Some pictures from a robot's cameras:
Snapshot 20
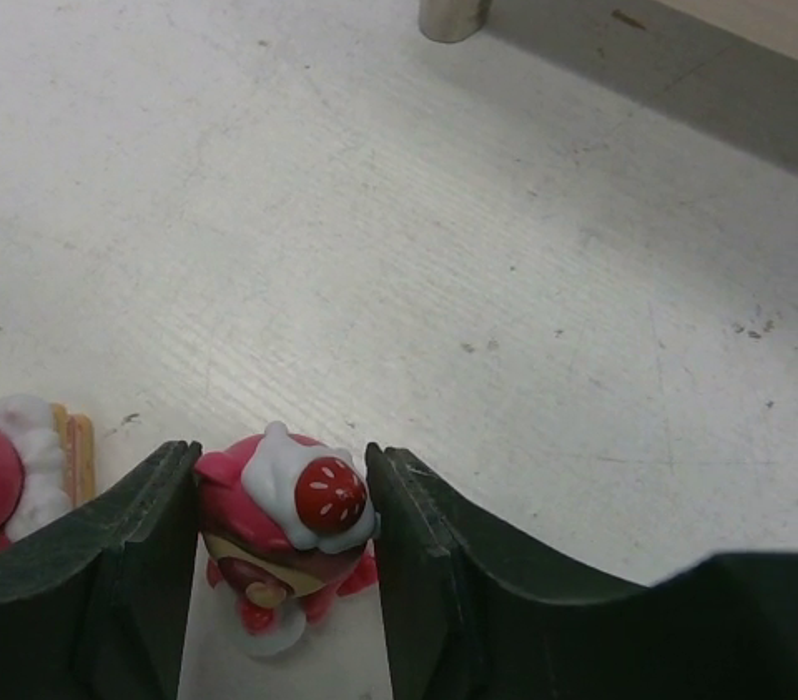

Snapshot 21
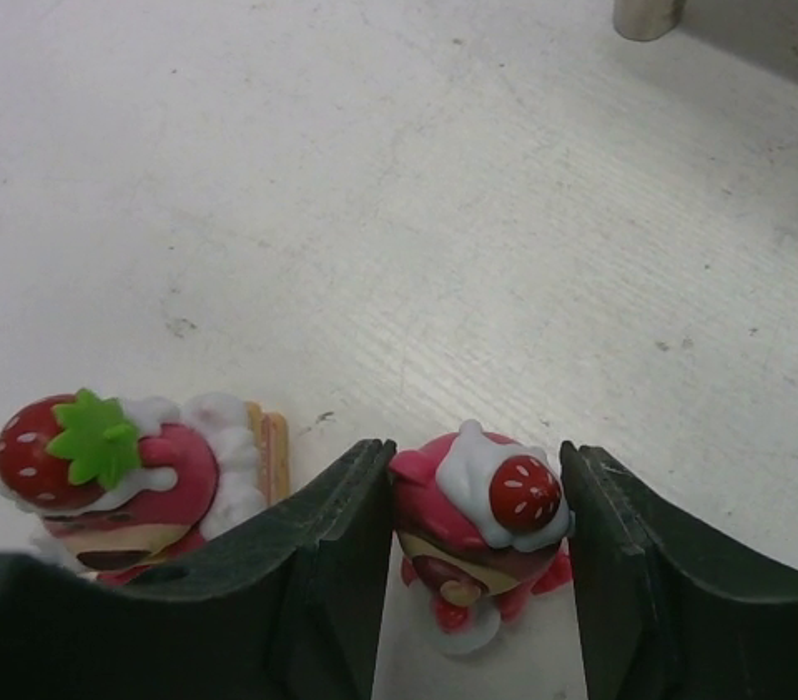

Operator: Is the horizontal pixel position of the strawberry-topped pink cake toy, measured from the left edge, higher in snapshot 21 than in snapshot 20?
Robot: yes
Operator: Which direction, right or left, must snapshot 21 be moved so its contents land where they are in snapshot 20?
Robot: left
